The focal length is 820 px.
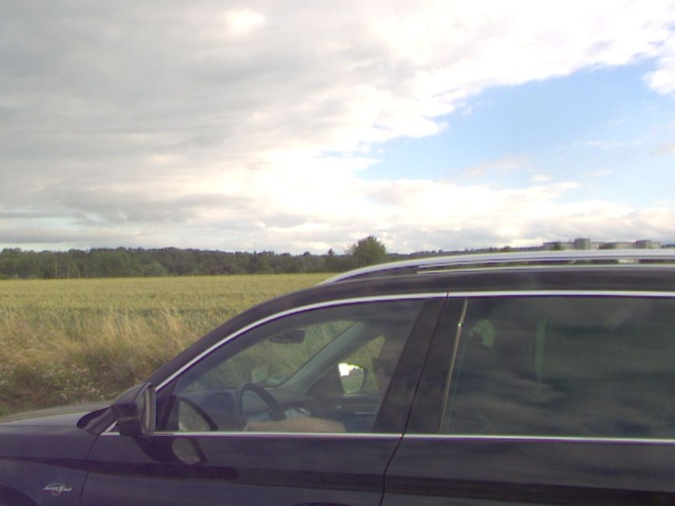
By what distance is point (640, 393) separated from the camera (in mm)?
2339

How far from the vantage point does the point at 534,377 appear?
2.48 m

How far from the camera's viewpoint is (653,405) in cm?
231

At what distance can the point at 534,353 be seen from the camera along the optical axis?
8.16 feet

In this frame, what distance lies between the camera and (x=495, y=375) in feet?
8.12

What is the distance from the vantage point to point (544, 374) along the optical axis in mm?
2537

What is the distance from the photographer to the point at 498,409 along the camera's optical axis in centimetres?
237

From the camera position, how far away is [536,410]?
7.81 feet

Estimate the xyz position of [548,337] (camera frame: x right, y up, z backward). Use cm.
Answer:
(55, -23, -235)

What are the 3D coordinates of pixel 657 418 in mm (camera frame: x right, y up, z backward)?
(837, -437, -2390)

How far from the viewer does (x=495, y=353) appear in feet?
8.06

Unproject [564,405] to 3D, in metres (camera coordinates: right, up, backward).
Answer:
(0.57, -0.39, -2.27)
